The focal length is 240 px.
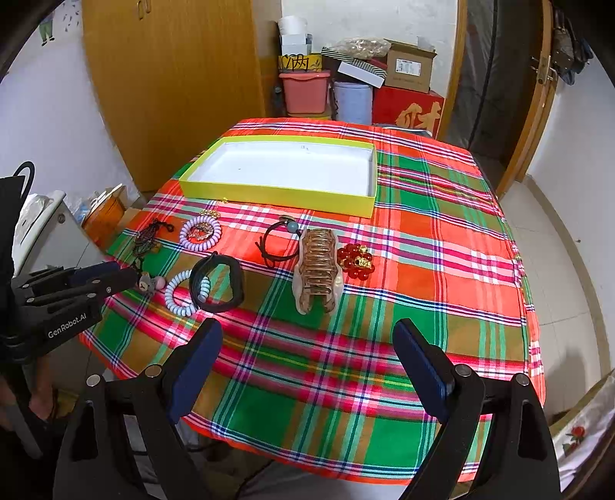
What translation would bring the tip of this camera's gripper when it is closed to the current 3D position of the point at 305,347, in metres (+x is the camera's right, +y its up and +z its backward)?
(-0.002, -0.040, -0.065)

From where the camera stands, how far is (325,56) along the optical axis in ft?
2.543

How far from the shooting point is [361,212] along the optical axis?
27.8cm

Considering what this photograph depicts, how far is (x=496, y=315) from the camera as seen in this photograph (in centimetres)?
19.5

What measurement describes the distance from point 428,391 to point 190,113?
1.031m

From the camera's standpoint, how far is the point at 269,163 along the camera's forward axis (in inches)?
14.48

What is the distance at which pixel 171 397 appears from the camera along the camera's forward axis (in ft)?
0.191

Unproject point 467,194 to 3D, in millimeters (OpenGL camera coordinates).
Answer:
(270, 106, -318)

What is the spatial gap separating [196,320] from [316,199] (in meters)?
0.191

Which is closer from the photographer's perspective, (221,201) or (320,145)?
(221,201)

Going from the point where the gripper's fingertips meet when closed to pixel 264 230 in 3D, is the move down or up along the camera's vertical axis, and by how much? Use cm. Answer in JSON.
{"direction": "up", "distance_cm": 6.9}

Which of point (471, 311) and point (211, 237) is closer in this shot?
point (471, 311)

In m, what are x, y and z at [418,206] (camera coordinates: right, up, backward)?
(0.155, 0.071, -0.296)

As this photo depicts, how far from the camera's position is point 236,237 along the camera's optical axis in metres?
0.274

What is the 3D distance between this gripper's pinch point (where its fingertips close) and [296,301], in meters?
0.053

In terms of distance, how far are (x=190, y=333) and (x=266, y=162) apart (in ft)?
0.955

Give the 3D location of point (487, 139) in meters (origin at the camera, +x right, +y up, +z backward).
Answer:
(1.469, 0.958, -1.311)

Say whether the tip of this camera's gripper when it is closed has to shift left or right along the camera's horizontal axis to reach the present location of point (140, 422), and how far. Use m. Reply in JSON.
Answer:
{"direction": "left", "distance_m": 0.049}

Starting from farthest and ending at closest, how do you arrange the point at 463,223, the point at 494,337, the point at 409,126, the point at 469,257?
1. the point at 409,126
2. the point at 463,223
3. the point at 469,257
4. the point at 494,337

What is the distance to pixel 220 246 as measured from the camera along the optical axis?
26.7 cm

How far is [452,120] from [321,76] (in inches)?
46.17

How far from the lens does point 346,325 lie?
204 millimetres

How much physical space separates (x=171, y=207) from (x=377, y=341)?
0.337 metres

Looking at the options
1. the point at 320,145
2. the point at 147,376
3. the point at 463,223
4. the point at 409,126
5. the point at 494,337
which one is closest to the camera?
the point at 147,376

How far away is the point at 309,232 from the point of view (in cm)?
21.8

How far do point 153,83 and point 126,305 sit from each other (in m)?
0.908

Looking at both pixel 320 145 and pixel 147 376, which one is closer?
pixel 147 376
